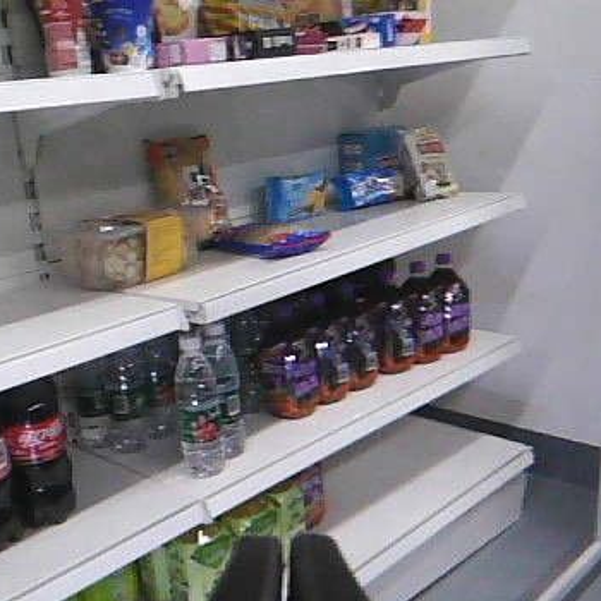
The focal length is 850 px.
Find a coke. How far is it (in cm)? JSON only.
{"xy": [43, 497], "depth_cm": 116.9}
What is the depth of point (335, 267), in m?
1.318
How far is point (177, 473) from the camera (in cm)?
132.6
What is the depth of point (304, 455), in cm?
136.9
